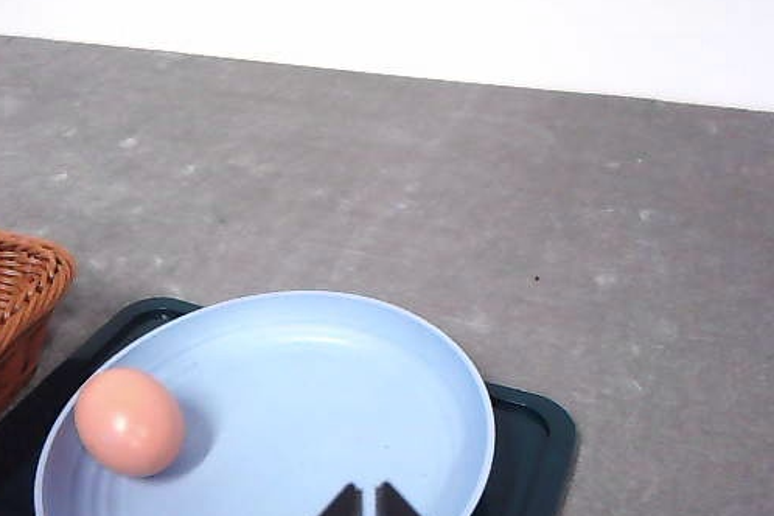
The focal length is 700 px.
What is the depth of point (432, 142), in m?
0.581
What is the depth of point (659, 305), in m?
0.411
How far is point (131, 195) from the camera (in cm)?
53.8
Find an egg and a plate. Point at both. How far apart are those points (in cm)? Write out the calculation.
Egg: pixel (129, 418), depth ≈ 30.3 cm
Plate: pixel (310, 392), depth ≈ 35.7 cm
Difference across the image ≈ 7.3 cm
Depth difference = 35.7 - 30.3 = 5.4 cm
Total distance = √(difference across the image² + depth difference²) = √(7.3² + 5.4²) = 9.1 cm
